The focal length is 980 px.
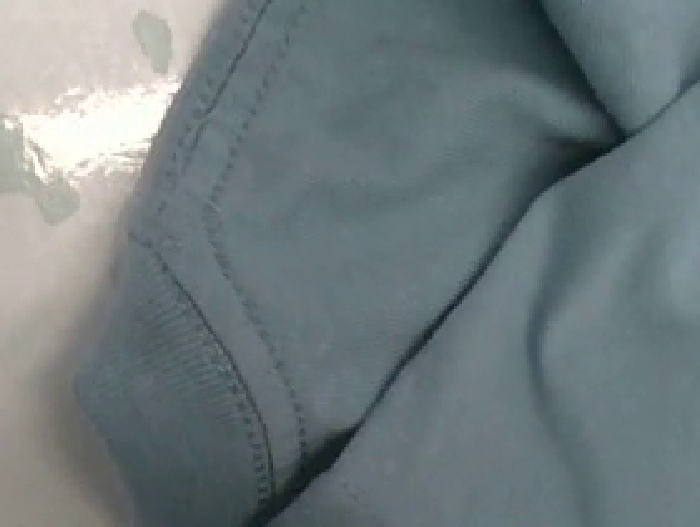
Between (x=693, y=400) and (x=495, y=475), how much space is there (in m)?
0.042

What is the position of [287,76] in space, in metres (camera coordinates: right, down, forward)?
(-0.009, -0.027, 0.152)

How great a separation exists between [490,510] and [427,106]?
0.222ft

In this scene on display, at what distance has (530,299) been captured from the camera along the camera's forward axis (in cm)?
16.5

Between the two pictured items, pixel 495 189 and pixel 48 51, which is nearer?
pixel 48 51

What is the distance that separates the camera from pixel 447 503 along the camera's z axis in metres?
0.160

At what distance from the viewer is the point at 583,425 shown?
0.169 m

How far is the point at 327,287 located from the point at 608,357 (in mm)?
52

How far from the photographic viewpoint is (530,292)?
0.543 feet

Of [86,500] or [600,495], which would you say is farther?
[600,495]

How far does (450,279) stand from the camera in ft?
0.536

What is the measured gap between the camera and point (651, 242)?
0.551ft

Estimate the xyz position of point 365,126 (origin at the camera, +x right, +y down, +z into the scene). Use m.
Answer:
(0.002, -0.021, 0.157)

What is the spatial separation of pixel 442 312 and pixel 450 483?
28 mm

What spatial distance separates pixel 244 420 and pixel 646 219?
0.248 ft

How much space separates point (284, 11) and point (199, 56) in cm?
1.4

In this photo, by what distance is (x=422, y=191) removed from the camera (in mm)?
161

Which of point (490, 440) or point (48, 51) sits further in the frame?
point (490, 440)

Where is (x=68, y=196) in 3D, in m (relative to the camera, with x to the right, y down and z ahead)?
(-0.040, -0.009, 0.141)

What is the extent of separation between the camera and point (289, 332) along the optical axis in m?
0.152

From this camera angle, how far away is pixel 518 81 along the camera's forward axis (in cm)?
16.5
